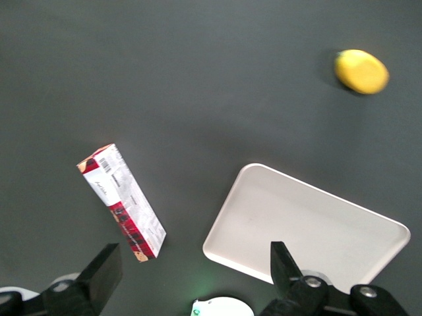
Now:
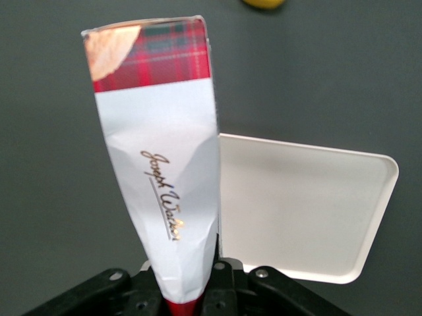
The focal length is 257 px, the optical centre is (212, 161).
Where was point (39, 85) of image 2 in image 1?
[135, 83]
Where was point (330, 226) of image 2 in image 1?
[339, 260]
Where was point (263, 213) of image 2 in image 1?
[289, 237]
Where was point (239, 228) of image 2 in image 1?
[265, 242]
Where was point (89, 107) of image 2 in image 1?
[173, 114]
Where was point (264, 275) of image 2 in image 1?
on the gripper
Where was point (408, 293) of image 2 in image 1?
out of view
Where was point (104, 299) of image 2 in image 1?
on the gripper
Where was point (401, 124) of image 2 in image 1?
out of view
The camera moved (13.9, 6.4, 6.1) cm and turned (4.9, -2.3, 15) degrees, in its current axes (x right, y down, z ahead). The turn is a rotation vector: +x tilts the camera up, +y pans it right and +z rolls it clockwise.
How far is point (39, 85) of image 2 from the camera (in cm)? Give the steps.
Match in image 1: (135, 83)
Lens distortion: small
Without the rotation = (135, 83) rotated by (-4.9, 2.3, -15) degrees = (133, 127)
Shift in x = 133 − 39 = 94 px
Pixels from centre = 133 − 212 = -79 px
Depth = (focal length × move right − pixels from centre × move ahead) ÷ shift = (257 × 13.9 − (-79) × 6.1) ÷ 94 = (3572.3 − (-481.9)) ÷ 94 = 4054.2 ÷ 94 = 43.1 cm
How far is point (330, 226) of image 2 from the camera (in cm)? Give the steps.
Match in image 1: (339, 260)
Lens distortion: small
Without the rotation = (339, 260) rotated by (-4.9, 2.3, -15) degrees = (382, 248)
Shift in x = 382 − 330 = 52 px
Pixels from centre = 382 − 212 = 170 px
Depth = (focal length × move right − pixels from centre × move ahead) ÷ shift = (257 × 13.9 − 170 × 6.1) ÷ 52 = (3572.3 − 1037) ÷ 52 = 2535.3 ÷ 52 = 48.8 cm
